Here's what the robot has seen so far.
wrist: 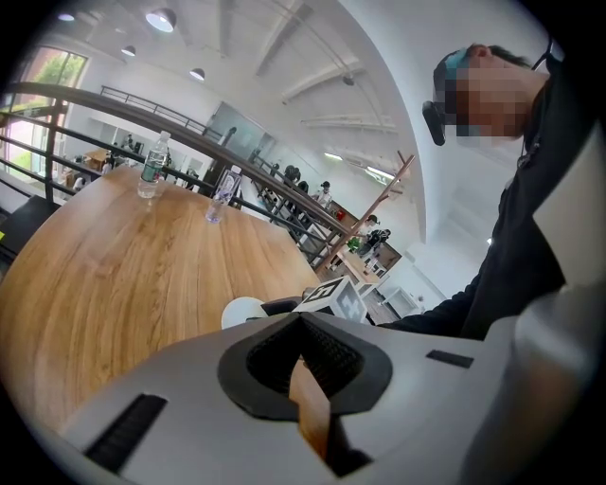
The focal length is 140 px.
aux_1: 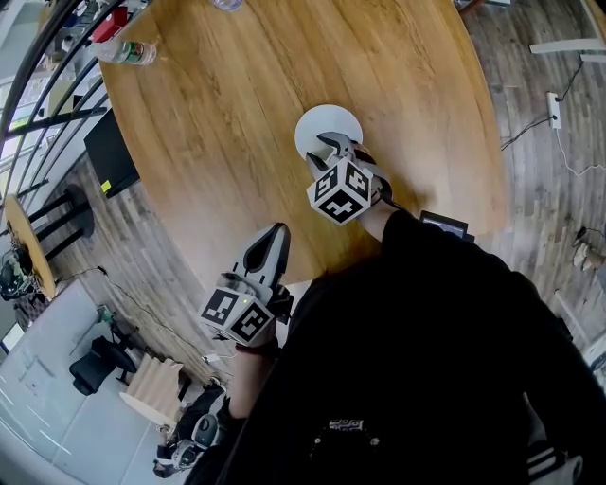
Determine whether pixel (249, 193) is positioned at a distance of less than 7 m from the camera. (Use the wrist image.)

yes

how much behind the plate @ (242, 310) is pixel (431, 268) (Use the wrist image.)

approx. 2.76 m

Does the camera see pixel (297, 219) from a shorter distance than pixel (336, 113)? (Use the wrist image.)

yes

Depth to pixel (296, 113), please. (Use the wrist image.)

approx. 4.35 m

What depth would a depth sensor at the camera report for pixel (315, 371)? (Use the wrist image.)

approx. 0.08 m

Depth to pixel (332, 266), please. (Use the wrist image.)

approx. 3.35 m

